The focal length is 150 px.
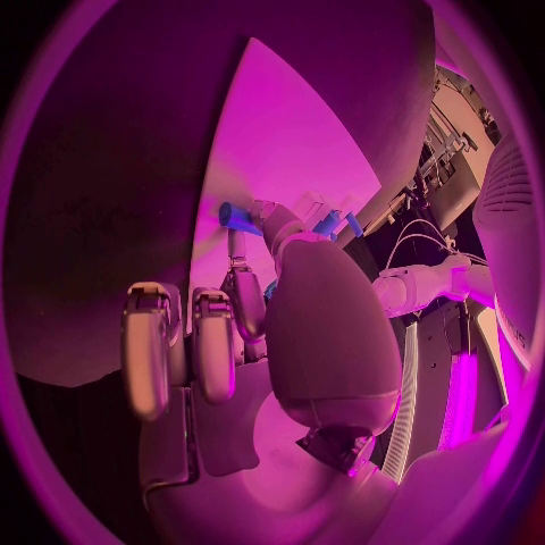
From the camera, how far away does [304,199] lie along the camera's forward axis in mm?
153

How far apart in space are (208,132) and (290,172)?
0.071m

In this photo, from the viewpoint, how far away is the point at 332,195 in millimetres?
183

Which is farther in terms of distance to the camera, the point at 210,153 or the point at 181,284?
the point at 181,284

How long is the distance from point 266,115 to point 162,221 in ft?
0.271

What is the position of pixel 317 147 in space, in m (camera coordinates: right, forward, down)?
(0.039, 0.104, -0.081)

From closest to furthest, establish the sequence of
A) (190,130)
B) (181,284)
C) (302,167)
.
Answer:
(190,130), (302,167), (181,284)

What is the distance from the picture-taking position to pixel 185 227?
10.1cm

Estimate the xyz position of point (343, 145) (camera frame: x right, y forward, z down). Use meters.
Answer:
(0.071, 0.116, -0.096)

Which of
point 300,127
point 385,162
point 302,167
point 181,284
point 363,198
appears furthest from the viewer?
point 363,198

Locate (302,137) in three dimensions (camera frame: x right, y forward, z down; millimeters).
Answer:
(24, 90, -76)

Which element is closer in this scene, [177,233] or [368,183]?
[177,233]

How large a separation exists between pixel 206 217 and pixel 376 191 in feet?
1.202

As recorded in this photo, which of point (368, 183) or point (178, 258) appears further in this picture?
point (368, 183)

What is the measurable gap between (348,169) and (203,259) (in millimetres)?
182

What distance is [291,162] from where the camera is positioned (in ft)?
0.345

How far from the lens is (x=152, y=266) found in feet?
0.344

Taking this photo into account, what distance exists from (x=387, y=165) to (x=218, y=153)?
0.311 metres

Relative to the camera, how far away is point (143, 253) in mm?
90

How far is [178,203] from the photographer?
0.083m

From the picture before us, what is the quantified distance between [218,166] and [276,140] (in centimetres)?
3.9

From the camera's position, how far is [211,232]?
117 mm

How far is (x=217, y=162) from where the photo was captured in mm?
75
